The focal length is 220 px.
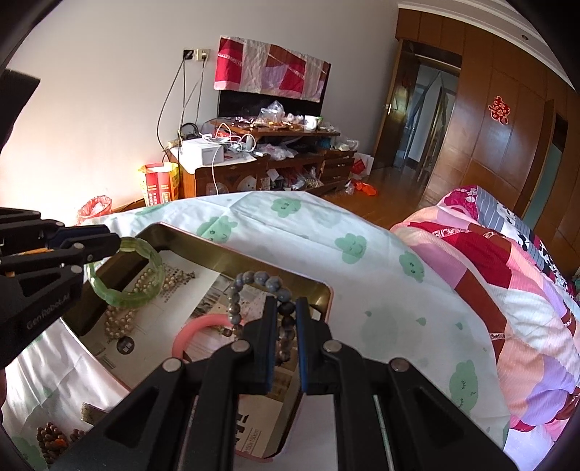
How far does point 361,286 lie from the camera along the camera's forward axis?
24.6cm

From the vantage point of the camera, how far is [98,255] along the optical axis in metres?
0.113

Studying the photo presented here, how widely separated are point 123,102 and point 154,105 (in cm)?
20.6

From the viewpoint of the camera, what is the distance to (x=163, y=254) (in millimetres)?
233

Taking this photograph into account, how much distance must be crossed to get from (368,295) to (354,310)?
3.0 cm

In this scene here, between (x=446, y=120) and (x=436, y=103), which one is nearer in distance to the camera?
(x=446, y=120)

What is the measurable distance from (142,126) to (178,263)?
126.0 centimetres

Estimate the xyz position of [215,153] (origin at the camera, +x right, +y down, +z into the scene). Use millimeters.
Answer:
(-317, -436, 939)

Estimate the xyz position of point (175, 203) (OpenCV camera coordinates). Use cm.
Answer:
(-16.6, -6.7, 31.2)

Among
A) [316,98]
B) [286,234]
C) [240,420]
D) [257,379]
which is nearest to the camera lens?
[257,379]

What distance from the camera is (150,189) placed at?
41.74 inches

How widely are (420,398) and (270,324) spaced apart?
0.210ft

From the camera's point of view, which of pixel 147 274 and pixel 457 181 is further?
pixel 457 181

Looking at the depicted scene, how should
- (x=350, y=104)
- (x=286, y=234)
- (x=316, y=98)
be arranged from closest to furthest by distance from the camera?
(x=286, y=234) < (x=316, y=98) < (x=350, y=104)

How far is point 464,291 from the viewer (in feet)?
1.020

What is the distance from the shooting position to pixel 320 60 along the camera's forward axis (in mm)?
1242

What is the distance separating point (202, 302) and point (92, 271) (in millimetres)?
110

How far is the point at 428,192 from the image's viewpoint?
2.402 meters

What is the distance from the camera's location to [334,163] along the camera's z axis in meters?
1.679

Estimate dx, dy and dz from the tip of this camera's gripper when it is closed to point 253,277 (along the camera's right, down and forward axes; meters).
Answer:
(-0.019, -0.018, 0.003)

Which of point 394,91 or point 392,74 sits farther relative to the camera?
point 394,91

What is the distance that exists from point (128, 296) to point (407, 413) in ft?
0.550

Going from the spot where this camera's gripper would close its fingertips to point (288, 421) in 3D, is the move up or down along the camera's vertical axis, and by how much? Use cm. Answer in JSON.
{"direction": "down", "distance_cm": 9.2}

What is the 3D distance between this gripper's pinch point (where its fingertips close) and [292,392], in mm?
79

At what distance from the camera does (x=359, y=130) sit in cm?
224.4

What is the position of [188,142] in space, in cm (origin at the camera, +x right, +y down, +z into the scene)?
(-47.6, -52.5, 95.7)

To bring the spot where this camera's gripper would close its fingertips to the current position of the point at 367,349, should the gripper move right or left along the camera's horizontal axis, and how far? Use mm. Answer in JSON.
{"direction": "right", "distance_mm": 79}
